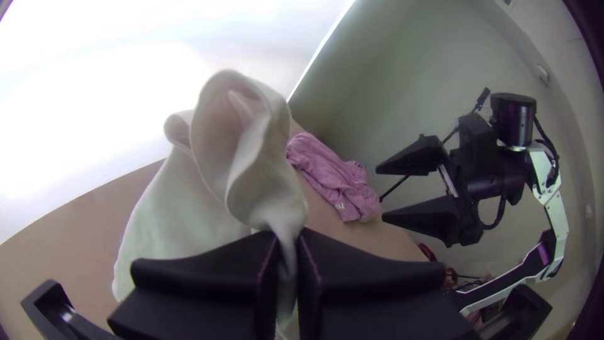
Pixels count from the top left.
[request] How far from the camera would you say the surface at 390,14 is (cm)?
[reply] 98.4
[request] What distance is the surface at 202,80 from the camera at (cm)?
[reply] 54.8
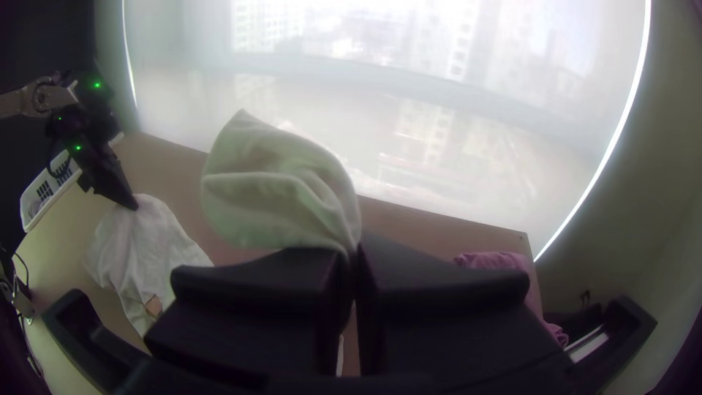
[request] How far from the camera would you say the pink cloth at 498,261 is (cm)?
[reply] 35.2
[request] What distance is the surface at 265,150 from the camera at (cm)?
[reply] 9.4
